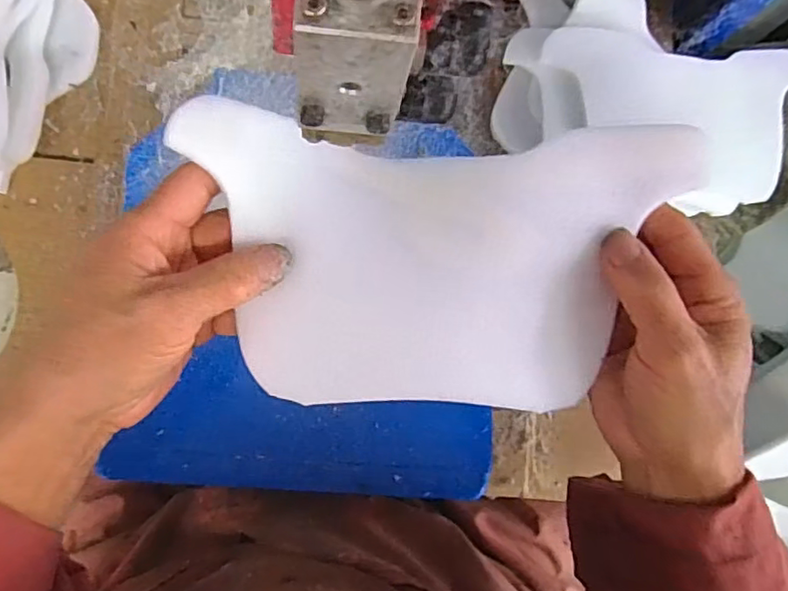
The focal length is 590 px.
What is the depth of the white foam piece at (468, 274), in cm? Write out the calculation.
Edge pixels: (164, 142), (704, 176)
True span ≈ 25.2 cm
Span in pixels = √((704 - 164)² + (176 - 142)²) = 541 px
Depth = focal length × true span / span in pixels = 590 × 25.2 / 541 = 27.5 cm
